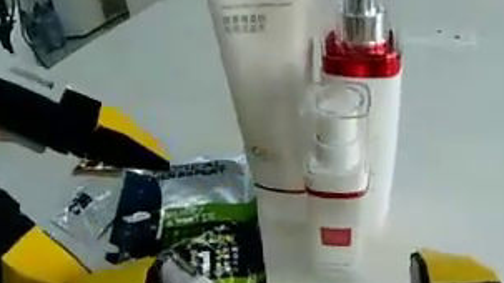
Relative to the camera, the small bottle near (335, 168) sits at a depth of 14.2 cm.
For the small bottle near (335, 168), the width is 2.7 cm.
